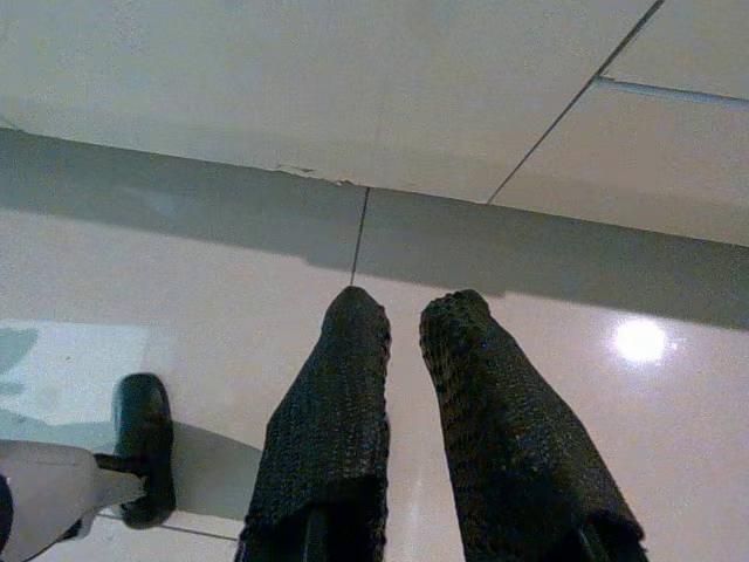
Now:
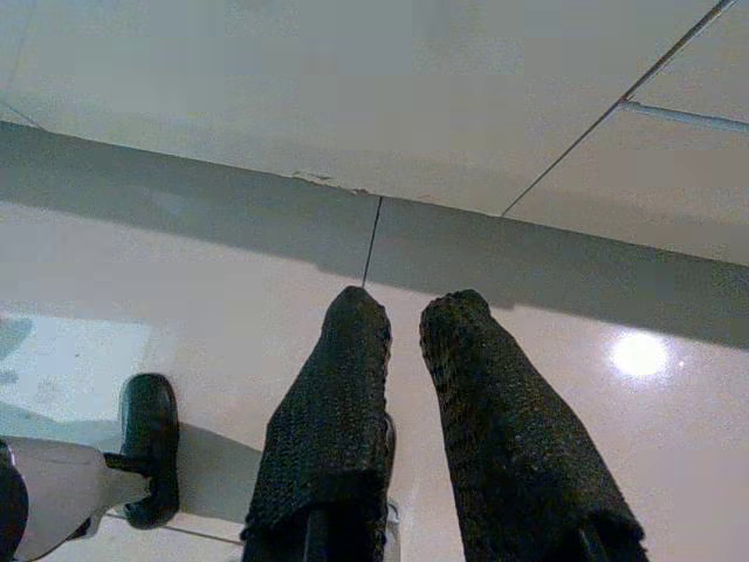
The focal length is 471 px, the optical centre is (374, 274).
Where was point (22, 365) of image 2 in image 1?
[15, 370]
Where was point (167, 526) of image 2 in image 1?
[165, 525]
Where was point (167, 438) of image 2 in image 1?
[161, 438]
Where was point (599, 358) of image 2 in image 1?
[593, 345]
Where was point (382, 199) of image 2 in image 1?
[368, 190]
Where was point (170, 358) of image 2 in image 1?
[162, 358]
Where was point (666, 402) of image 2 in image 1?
[660, 384]
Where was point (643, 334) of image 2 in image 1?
[635, 317]
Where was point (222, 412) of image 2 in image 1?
[217, 410]
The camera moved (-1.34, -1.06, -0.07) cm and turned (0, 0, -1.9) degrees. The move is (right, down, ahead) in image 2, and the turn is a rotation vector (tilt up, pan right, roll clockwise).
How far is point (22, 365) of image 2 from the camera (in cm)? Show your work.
In image 1: (15, 370)
Lens distortion: small
Without the rotation = (15, 370) rotated by (0, 0, 1.9) degrees = (12, 358)
Parallax in x = 12 - 22 = -10 px
Pixels from centre = 12 - 374 = -362 px
Depth = (focal length · move right - pixels from centre · move ahead) / parallax = (471 · (-1.34) - (-362) · (-0.07)) / (-10) = (-631.14 - 25.34) / (-10) = -656.48 / (-10) = 65.6 cm
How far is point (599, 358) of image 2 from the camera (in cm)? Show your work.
In image 1: (593, 345)
Lens distortion: small
Without the rotation = (593, 345) rotated by (0, 0, 1.9) degrees = (591, 352)
Parallax in x = 591 - 599 = -8 px, too small to triangulate
Estimated depth ≈ 66.1 cm
